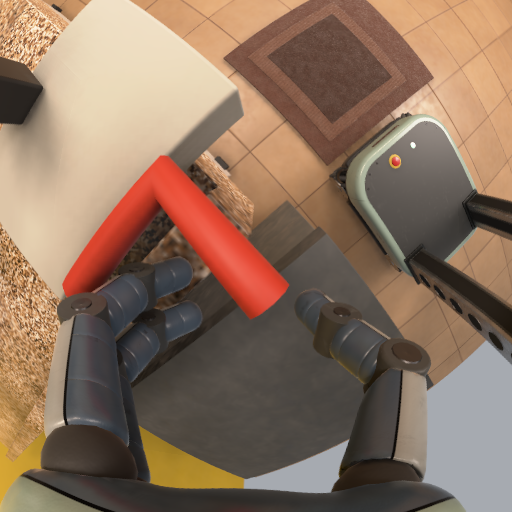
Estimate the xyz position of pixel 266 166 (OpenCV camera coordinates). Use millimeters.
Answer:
(42, -362, 1007)

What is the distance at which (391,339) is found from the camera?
83mm

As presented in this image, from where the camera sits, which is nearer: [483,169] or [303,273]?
[303,273]

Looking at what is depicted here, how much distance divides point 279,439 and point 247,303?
748mm

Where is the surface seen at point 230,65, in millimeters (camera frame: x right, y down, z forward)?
(-105, -782, 864)

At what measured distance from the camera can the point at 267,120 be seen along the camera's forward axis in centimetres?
94.4

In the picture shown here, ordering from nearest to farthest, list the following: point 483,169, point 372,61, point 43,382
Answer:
point 43,382 → point 372,61 → point 483,169

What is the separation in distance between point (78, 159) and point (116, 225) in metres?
0.05

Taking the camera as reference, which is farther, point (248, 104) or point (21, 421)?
point (248, 104)

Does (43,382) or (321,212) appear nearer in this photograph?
(43,382)

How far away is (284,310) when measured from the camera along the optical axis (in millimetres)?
467

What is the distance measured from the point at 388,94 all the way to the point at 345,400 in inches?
45.44

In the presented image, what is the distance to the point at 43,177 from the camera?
0.09 metres

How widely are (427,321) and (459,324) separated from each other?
0.32 metres

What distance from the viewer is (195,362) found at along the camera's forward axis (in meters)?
0.51

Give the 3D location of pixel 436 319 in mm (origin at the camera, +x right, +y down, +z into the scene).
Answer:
(1071, 377, 1251)

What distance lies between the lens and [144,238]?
155 millimetres

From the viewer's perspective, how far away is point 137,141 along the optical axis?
0.295 feet

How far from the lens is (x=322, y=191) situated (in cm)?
103.6

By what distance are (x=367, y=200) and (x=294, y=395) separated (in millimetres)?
631

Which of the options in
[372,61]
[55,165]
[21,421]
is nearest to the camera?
[55,165]

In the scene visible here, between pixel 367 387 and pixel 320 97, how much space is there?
3.532 feet

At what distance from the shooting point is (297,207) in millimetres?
1060
